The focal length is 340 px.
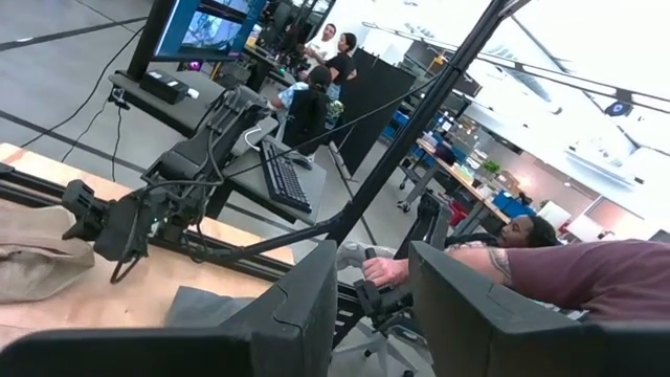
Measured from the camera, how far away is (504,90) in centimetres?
535.4

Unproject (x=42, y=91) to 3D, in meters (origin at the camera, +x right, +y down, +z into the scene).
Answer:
(-2.305, -0.785, 2.618)

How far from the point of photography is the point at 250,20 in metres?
1.517

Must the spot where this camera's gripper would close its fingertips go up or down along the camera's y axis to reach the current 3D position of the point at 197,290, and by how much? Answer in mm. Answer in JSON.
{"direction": "down", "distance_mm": 176}

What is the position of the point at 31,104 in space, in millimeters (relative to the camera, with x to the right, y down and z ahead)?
(-2211, -636, 2426)

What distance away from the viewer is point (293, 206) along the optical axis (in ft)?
3.885

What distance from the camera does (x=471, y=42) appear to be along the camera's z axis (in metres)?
0.709

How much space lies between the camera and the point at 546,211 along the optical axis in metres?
3.590

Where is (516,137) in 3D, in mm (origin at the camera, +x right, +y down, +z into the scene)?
(2812, -858, 5305)

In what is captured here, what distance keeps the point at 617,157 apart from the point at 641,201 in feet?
2.166

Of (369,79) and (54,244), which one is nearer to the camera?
(54,244)

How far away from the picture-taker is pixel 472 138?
18.123ft

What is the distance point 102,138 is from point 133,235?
2.545 m

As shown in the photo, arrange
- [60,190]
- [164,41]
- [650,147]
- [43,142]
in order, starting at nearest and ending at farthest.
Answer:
1. [60,190]
2. [164,41]
3. [43,142]
4. [650,147]

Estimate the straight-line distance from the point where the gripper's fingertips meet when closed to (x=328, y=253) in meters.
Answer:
0.020

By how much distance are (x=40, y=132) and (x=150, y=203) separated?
2438 mm

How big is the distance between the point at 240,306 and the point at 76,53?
4.080 m

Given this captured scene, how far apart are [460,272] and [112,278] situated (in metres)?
0.721

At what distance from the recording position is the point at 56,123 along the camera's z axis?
2.402 metres

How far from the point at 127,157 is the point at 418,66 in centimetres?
445.1

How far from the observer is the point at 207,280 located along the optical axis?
78.2 centimetres

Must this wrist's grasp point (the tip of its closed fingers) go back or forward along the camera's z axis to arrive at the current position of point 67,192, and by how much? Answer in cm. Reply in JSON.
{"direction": "forward", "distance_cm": 42.8}

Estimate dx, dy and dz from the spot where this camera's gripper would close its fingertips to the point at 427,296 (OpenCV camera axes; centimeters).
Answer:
(1.4, 0.9, -2.0)

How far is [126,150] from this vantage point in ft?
8.544

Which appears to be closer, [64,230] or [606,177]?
[64,230]

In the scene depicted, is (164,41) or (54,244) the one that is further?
(164,41)

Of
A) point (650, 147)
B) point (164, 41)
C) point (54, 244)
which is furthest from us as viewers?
point (650, 147)
